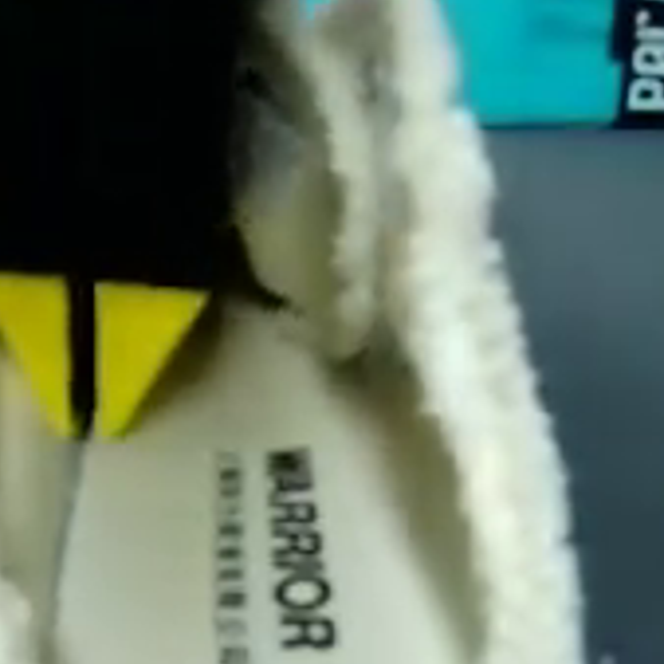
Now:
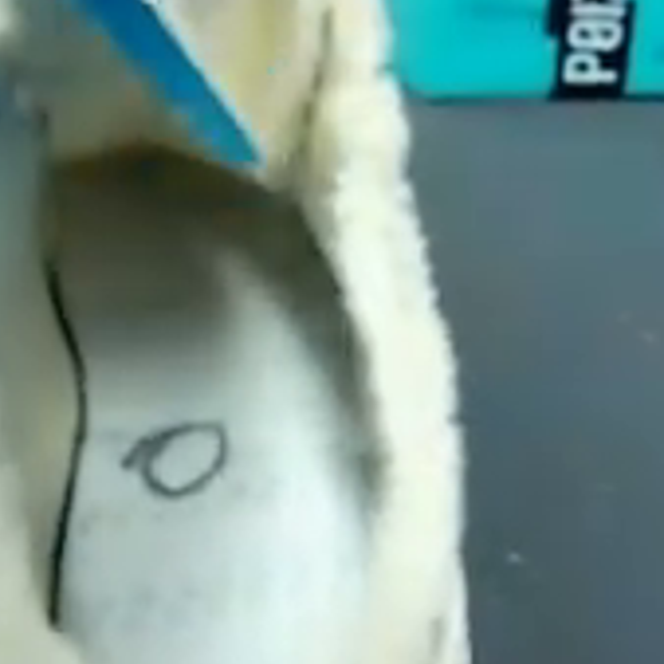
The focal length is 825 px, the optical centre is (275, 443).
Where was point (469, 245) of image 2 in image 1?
[544, 284]
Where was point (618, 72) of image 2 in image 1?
out of view
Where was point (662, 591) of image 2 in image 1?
out of view
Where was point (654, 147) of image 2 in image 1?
out of view
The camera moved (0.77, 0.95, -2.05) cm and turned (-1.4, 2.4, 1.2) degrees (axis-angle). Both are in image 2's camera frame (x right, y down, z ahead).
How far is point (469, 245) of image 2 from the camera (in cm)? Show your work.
In image 1: (544, 284)
Lens distortion: too large to triangulate
Depth ≈ 27.6 cm
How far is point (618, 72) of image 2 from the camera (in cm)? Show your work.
In image 1: out of view, so can't triangulate
Depth ≈ 43.6 cm
